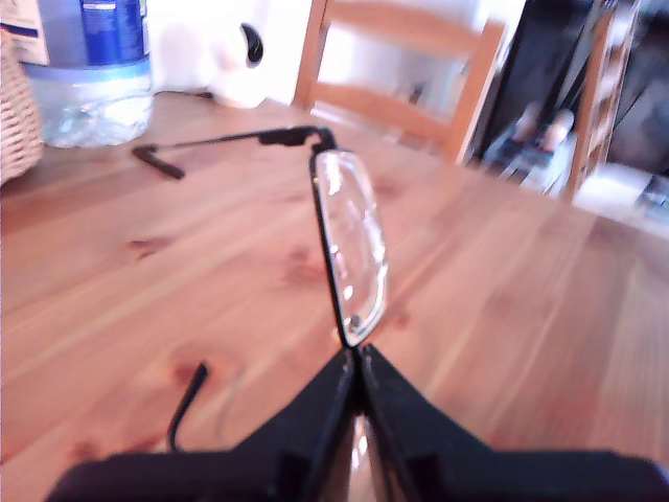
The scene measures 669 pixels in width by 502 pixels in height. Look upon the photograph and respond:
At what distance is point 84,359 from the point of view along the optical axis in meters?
0.282

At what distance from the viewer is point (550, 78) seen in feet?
9.917

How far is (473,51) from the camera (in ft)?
2.225

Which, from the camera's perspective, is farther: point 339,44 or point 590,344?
point 339,44

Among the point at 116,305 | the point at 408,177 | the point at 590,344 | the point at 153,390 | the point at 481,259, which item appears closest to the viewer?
the point at 153,390

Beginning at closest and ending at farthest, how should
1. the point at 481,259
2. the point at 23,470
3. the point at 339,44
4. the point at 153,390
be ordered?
the point at 23,470 → the point at 153,390 → the point at 481,259 → the point at 339,44

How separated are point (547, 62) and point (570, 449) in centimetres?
324.7

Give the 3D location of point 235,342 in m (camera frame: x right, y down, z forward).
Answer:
(-0.070, 0.056, 0.310)

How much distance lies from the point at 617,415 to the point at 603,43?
113.9 cm

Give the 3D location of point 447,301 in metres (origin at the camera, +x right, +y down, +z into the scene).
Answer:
(0.085, 0.036, 0.381)

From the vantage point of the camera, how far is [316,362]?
1.005 feet

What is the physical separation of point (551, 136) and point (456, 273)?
1816 mm

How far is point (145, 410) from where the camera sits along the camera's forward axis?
260mm

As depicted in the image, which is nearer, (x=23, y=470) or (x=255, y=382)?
(x=23, y=470)

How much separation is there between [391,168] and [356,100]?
0.253 metres

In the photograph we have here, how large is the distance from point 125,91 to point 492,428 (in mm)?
483

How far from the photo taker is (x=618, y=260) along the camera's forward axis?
18.92 inches

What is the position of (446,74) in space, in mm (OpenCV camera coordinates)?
(297, -514, 1342)

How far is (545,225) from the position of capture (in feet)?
1.722

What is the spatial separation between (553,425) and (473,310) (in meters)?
0.108

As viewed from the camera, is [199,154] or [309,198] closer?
[309,198]

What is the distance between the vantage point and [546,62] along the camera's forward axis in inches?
118.22

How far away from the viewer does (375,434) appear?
0.104 meters
